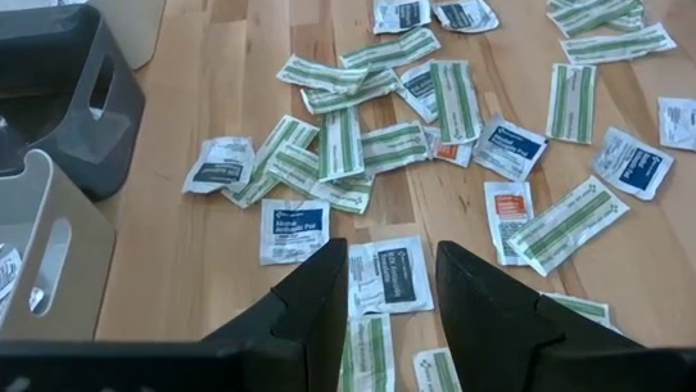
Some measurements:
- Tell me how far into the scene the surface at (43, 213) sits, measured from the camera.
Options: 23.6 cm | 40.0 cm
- 23.6 cm
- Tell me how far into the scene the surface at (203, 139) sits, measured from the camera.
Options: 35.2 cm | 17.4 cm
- 35.2 cm
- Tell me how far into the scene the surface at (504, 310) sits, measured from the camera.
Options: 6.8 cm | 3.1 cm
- 6.8 cm
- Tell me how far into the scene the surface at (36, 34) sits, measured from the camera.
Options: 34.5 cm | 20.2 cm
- 34.5 cm
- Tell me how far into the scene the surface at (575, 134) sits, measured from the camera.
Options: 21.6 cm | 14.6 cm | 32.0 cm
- 32.0 cm
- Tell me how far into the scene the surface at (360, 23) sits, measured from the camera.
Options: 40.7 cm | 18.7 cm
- 40.7 cm
